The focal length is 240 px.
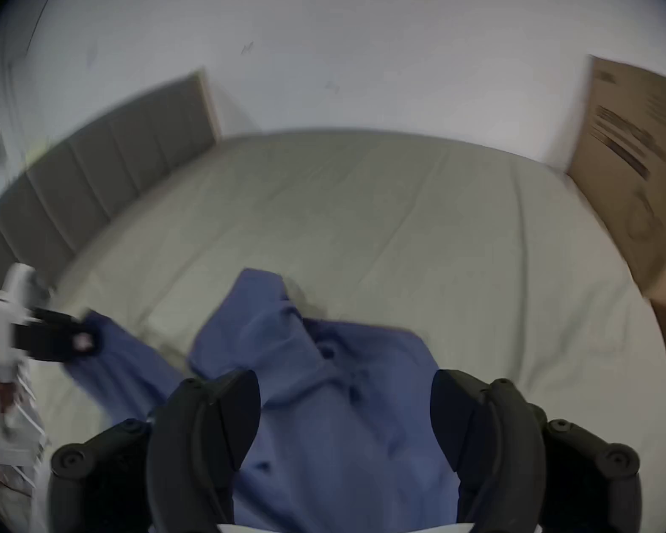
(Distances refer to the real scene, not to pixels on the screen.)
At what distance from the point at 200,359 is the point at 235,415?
0.213 metres

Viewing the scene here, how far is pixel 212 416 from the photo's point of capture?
0.062m

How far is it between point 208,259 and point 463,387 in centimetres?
39.6

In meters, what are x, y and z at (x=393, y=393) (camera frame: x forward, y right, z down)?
(0.217, 0.060, 0.129)

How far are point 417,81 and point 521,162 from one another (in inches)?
17.19

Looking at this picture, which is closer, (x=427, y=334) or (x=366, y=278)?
(x=427, y=334)

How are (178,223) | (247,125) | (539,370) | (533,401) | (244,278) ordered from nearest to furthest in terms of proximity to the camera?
(533,401)
(539,370)
(244,278)
(178,223)
(247,125)

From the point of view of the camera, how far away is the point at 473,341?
0.235 meters

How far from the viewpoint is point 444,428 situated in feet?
0.268

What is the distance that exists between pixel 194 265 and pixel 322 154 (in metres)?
0.460

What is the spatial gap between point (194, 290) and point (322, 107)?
80.4 cm

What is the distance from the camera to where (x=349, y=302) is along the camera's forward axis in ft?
0.953

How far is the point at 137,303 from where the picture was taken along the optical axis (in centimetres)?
31.8

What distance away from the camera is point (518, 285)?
10.87 inches

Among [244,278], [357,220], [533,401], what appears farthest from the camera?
[357,220]

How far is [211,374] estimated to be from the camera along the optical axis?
0.790ft

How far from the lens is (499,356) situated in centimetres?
21.7

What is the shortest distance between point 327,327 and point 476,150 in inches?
29.24

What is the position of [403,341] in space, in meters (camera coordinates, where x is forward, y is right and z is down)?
(0.240, 0.074, 0.079)

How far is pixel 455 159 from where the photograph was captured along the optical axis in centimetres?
57.2

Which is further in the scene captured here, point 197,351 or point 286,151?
point 286,151

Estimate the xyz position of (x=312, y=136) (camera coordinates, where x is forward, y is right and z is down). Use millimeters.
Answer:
(780, -77, -465)

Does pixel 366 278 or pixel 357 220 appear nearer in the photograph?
pixel 366 278
